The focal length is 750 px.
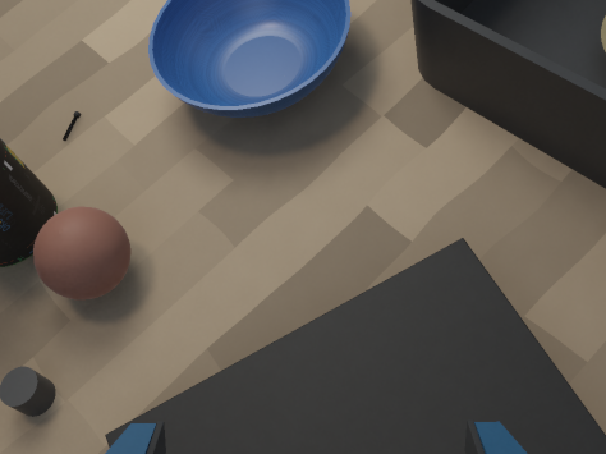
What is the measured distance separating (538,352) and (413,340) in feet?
0.208

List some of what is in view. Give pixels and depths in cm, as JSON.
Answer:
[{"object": "bowl", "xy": [251, 35], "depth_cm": 55.6}, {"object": "bolt", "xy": [72, 124], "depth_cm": 55.0}, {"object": "ball", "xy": [82, 253], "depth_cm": 43.6}, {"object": "bin", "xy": [560, 13], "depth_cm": 51.0}, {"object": "cap", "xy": [27, 391], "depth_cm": 43.3}]

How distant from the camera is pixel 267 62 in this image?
54.1 cm

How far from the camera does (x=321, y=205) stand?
18.85 inches

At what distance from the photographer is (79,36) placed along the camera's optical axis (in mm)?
599

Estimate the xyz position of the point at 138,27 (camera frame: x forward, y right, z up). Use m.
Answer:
(0.590, -0.129, 0.157)

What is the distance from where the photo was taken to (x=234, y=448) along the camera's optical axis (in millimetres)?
389

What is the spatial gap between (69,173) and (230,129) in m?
0.118

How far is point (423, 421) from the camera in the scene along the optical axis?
37.6 cm

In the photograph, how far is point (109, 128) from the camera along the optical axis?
54.6cm

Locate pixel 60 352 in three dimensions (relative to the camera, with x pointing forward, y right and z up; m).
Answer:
(0.466, -0.148, -0.076)

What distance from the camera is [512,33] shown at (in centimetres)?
51.0

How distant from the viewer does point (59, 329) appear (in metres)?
0.474

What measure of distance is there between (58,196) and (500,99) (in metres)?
0.303

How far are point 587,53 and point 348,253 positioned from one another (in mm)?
209
